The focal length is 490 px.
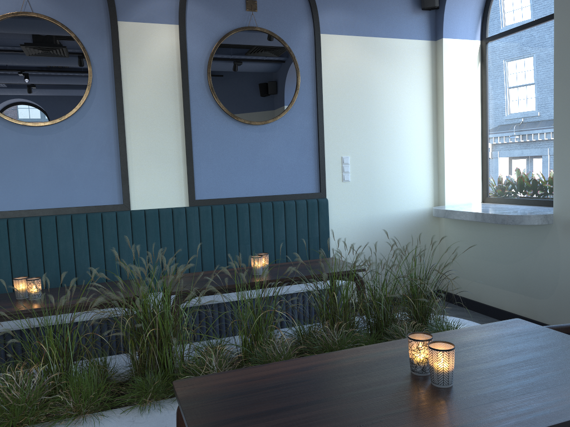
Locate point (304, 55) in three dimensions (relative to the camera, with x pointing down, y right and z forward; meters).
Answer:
(-1.45, 0.18, 4.55)

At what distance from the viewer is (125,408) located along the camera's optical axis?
2026 mm

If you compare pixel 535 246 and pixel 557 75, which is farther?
pixel 535 246

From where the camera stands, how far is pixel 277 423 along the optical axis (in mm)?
1298

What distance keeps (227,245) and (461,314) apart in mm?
2300

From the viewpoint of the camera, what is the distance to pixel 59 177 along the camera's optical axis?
3897 mm

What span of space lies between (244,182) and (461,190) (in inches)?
91.0

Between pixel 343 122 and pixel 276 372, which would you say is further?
pixel 343 122

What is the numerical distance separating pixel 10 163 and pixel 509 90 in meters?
4.49

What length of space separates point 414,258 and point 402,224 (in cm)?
252

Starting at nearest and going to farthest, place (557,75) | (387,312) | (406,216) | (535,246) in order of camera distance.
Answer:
(387,312) → (557,75) → (535,246) → (406,216)

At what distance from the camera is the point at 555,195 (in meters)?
3.83

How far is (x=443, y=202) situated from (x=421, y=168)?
421 millimetres

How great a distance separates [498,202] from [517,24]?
1.71 m

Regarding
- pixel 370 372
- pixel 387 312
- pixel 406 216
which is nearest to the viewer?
pixel 370 372

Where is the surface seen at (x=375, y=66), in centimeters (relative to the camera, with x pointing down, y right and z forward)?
(-144, 88, 481)

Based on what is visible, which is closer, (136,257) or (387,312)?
(387,312)

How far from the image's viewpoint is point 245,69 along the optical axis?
4347 millimetres

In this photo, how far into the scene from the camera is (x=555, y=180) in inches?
150

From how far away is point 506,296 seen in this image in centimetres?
438

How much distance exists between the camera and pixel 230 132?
4.35 m

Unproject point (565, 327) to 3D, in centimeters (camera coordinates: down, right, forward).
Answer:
(48, 119, 209)

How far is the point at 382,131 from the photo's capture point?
4.88m
